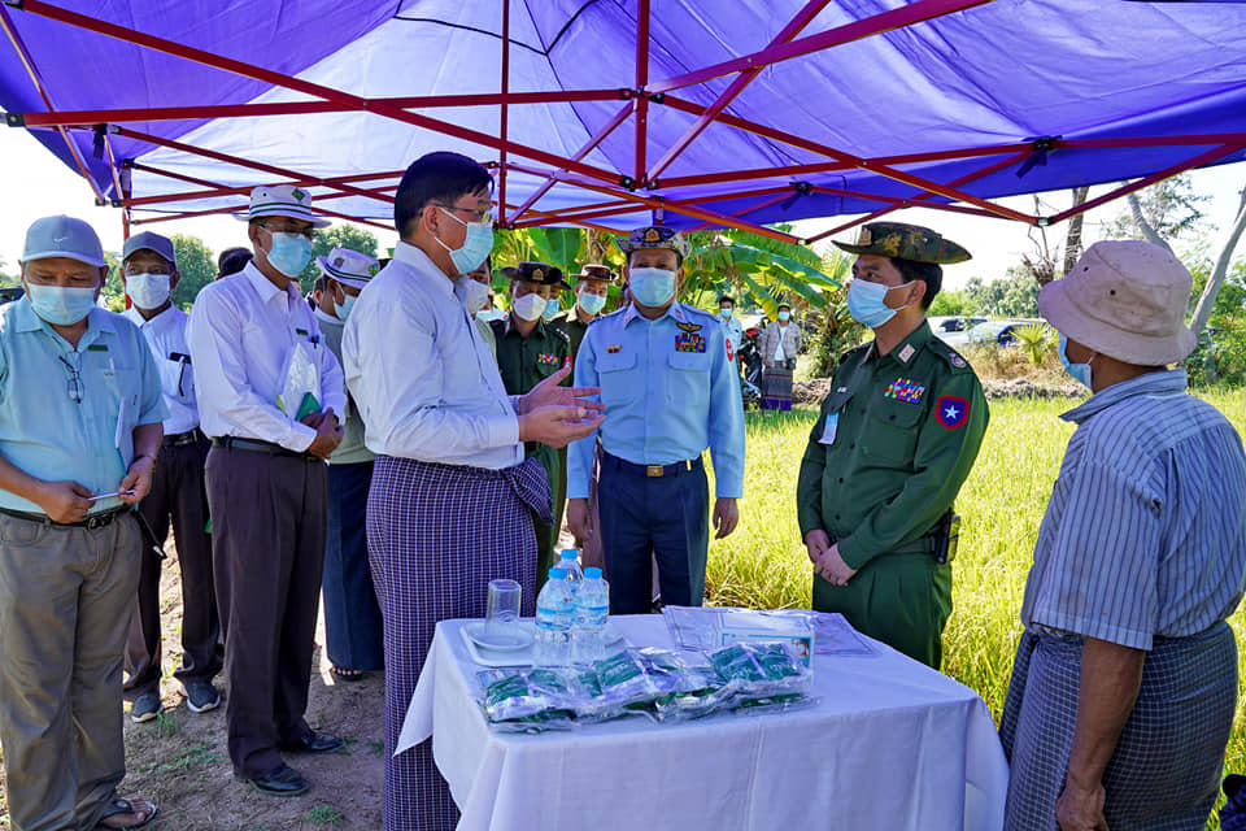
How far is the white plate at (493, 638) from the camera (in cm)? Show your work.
Opposite edges: (463, 631), (533, 633)
Real span ≈ 16.4 cm
Span in the image = √((533 - 463)² + (633 - 631)²) = 70 px
Focal length ≈ 780 px
Depth = focal length · real span / span in the image = 780 · 16.4 / 70 = 182.7 cm
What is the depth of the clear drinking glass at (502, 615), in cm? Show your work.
Opposite edges: (504, 578), (508, 651)
Real span ≈ 17.7 cm
Span in the image = √((508 - 504)² + (651 - 578)²) = 73 px
Depth = focal length · real span / span in the image = 780 · 17.7 / 73 = 189.1 cm
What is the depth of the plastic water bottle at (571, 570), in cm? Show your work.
Opposite edges: (571, 548), (571, 590)
Real span ≈ 10.2 cm
Span in the image = 590 - 548 = 42 px
Depth = focal length · real span / span in the image = 780 · 10.2 / 42 = 189.4 cm
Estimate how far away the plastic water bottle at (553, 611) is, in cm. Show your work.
Opposite edges: (558, 566), (549, 667)
Real span ≈ 23.3 cm
Span in the image = √((558 - 549)² + (667 - 566)²) = 101 px
Depth = focal length · real span / span in the image = 780 · 23.3 / 101 = 179.9 cm
